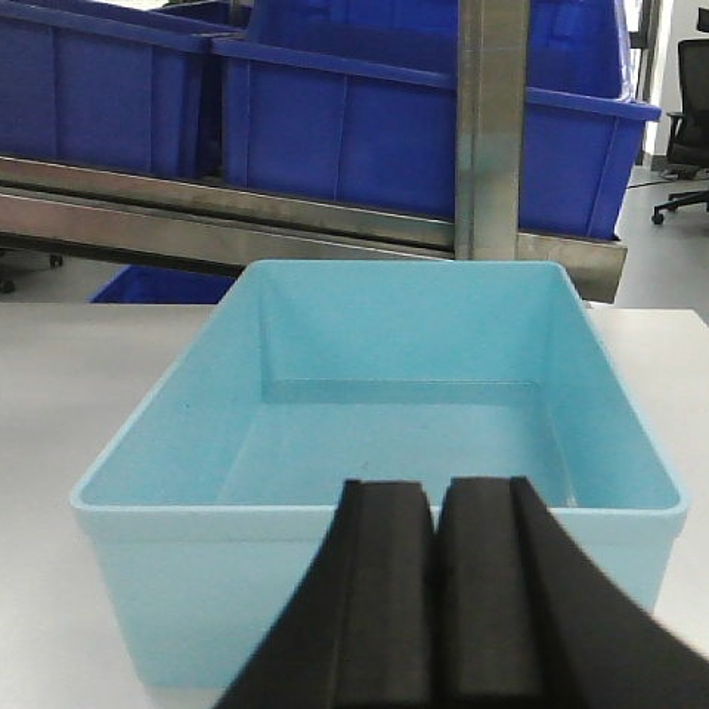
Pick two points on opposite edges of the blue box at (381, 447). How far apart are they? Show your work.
Physical size ≈ 25.5 cm
Endpoints: (72, 504), (630, 402)
Size in pixels = sqrt((630 - 72)^2 + (504 - 402)^2) = 567 px
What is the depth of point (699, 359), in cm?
66.6
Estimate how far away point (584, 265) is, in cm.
75.5
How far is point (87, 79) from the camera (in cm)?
72.5
